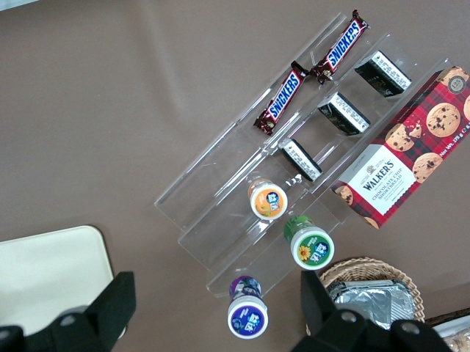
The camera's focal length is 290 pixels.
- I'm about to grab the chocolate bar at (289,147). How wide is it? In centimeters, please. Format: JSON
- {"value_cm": 2.6}
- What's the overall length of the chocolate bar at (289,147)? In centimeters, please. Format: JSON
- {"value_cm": 7.7}
